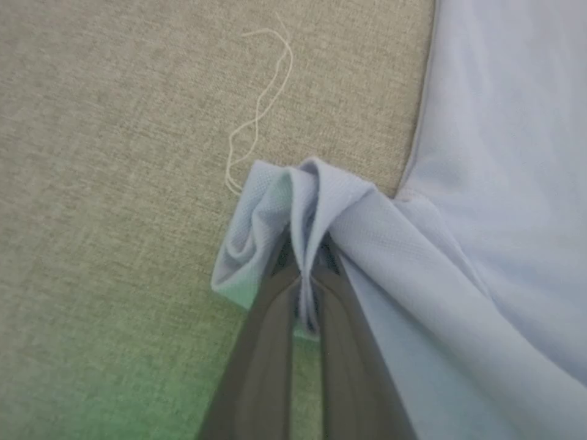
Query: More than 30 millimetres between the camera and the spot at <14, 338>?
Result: yes
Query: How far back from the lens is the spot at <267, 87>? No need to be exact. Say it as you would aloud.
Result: one hundred eleven millimetres
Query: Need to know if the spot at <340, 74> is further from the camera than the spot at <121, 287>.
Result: yes
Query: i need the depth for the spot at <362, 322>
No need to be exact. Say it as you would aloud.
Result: sixty-eight millimetres
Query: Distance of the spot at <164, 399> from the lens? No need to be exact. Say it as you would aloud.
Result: eighty-six millimetres
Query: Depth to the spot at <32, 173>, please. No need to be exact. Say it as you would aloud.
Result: ninety-one millimetres
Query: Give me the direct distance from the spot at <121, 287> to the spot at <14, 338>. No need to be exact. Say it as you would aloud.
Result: thirty-three millimetres
